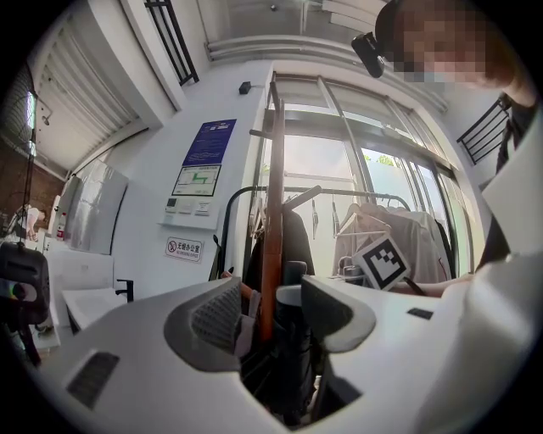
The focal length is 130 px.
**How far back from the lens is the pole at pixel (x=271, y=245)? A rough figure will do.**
22 cm

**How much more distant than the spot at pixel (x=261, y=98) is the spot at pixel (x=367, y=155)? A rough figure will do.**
17 cm

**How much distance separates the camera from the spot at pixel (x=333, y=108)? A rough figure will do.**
132 cm

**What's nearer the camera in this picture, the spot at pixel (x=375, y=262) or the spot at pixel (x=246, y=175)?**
The spot at pixel (x=375, y=262)

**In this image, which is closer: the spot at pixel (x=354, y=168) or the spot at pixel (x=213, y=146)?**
The spot at pixel (x=213, y=146)

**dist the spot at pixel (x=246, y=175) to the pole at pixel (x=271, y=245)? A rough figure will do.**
62 cm

